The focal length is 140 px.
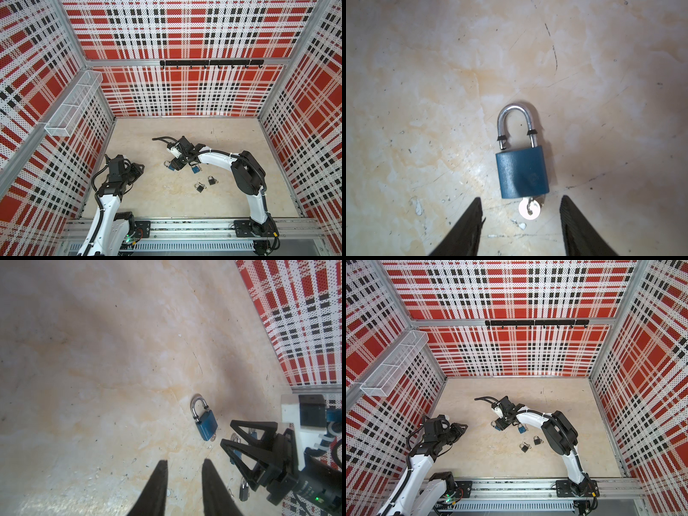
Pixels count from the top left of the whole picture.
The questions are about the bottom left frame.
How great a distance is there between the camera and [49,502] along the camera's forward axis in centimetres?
15.3

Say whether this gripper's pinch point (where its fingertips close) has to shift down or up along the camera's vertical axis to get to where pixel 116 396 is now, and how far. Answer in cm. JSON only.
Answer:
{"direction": "up", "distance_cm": 4.0}

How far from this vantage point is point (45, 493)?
0.498ft

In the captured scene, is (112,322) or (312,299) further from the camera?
(312,299)

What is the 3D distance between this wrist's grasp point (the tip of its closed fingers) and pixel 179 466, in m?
0.175

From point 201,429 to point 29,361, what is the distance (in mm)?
246

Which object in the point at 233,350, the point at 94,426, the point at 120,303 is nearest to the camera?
the point at 94,426

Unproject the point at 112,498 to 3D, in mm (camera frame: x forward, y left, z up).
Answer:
(187, 70, -128)

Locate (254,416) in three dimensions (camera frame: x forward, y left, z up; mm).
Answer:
(443, -272, -84)

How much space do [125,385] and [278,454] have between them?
0.230 m

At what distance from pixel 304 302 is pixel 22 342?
70.0 centimetres

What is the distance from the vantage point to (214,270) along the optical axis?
33.2 cm

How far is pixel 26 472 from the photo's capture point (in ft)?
0.476

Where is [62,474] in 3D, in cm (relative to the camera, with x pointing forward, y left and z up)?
(16.0, 11.0, -8.3)

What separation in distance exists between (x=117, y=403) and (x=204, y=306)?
0.851ft

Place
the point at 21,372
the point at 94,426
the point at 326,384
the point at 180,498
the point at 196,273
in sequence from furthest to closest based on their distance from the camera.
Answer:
the point at 326,384
the point at 196,273
the point at 180,498
the point at 94,426
the point at 21,372

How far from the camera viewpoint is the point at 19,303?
14.5cm

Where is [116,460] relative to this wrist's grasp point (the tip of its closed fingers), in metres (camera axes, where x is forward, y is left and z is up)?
(0.096, 0.076, -0.035)

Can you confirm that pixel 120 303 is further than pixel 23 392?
Yes

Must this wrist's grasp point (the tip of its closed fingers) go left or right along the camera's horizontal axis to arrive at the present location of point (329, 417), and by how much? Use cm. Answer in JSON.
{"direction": "right", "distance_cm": 18.1}

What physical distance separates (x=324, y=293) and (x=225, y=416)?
48.6 centimetres

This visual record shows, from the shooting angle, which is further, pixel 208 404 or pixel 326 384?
pixel 326 384

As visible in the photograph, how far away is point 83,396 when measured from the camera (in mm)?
172

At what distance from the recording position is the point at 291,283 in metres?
0.421

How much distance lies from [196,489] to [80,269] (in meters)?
0.358

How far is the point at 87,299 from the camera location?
0.176 meters

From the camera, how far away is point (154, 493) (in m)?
0.067
